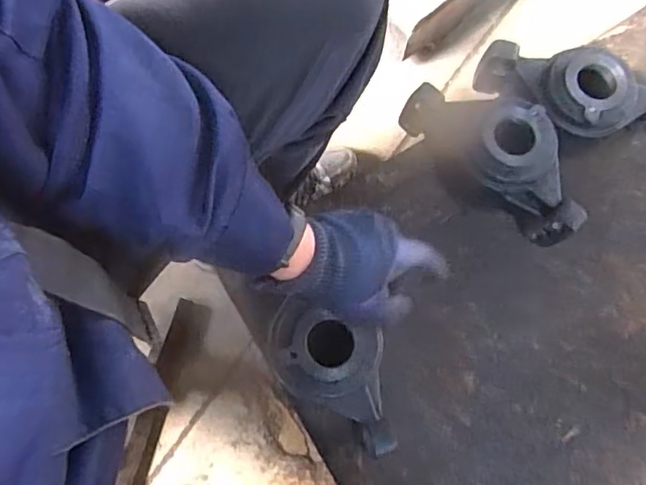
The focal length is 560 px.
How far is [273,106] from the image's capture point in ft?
1.20

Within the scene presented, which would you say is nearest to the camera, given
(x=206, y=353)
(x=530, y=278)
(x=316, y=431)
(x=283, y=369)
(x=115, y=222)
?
(x=115, y=222)

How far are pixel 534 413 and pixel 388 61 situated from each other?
506mm

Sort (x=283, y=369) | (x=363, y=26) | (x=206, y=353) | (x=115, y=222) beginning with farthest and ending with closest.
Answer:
(x=206, y=353), (x=283, y=369), (x=363, y=26), (x=115, y=222)

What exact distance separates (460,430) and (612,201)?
34.1cm

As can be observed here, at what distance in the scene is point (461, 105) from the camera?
2.134 feet

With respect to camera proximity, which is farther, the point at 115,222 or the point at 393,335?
the point at 393,335

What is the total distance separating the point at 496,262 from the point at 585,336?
0.14 m

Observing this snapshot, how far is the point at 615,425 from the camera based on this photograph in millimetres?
650

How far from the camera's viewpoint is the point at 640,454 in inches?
25.37

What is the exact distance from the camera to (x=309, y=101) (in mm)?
374

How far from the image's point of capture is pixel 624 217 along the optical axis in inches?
27.77

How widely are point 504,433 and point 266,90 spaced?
47.7 centimetres

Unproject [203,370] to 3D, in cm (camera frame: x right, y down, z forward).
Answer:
(-16.3, 17.3, 75.1)

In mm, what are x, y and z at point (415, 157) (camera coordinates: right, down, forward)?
(112, -103, 679)

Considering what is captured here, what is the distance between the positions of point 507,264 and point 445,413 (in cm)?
18.7

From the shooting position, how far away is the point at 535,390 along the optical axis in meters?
0.65

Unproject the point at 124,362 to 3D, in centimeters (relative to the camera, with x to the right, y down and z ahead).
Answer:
(-10.7, 6.4, 29.5)

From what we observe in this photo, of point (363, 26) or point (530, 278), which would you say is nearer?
point (363, 26)

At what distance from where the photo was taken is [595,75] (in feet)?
2.12

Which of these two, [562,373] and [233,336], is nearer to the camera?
[562,373]

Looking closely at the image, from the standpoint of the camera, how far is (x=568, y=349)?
26.25 inches

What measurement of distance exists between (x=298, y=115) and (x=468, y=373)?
39.8 centimetres
